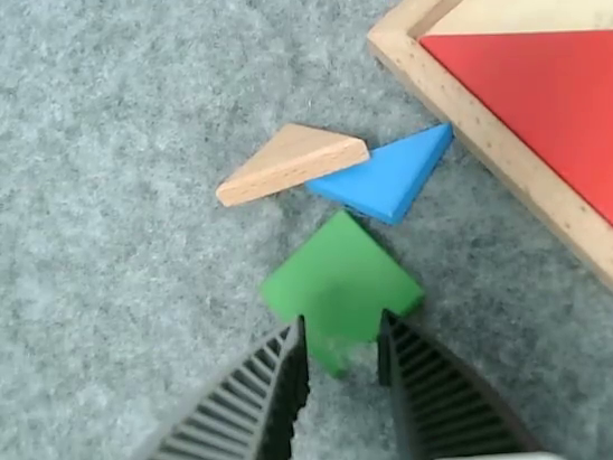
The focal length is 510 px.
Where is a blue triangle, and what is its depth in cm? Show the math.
Position in the image: (386, 174)
Opposite edges: (374, 149), (406, 213)
Apparent size = √((406 − 374)² + (213 − 149)²) = 72 px
True size ≈ 2.0 cm
Distance = focal length × true size / apparent size = 510 × 2.0 / 72 = 14.2 cm
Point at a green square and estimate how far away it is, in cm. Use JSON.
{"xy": [342, 282], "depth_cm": 13.4}
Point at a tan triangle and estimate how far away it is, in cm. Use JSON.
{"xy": [293, 162], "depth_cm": 13.6}
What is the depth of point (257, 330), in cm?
14.8
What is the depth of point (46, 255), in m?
0.166
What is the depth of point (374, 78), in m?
0.150
